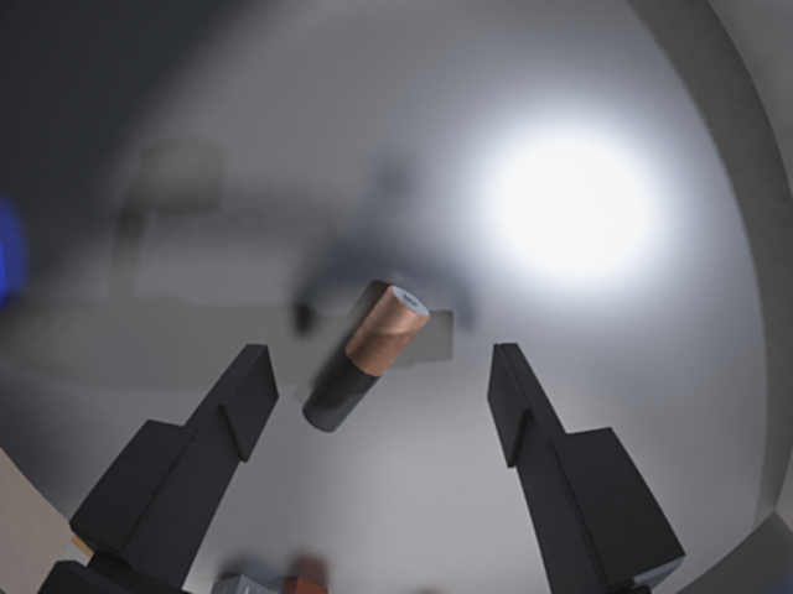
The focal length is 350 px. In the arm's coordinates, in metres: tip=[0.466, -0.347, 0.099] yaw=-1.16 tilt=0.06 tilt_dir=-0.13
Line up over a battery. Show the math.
Battery: at (364, 359)
Where the gripper would land: (380, 360)
Gap right in the picture ~ -0.005 m
Gap up in the picture ~ 0.000 m
Picture right, in the arm's axes = (cos(yaw), sin(yaw)) = (cos(-1.16), sin(-1.16)) = (0.399, -0.917)
Picture up, in the arm's axes = (-sin(yaw), cos(yaw)) = (0.917, 0.399)
Move = gap right * picture right + gap up * picture up = -0.005 * (0.399, -0.917) + 0.000 * (0.917, 0.399) = (-0.002, 0.005) m
Goal = tip + move = (0.466, -0.347) + (-0.002, 0.005) = (0.464, -0.342) m
Length of the move = sqrt((-0.002)**2 + 0.005**2) = 0.005 m
Already lined up (within 0.02 m)? 0.005 < 0.02, so yes
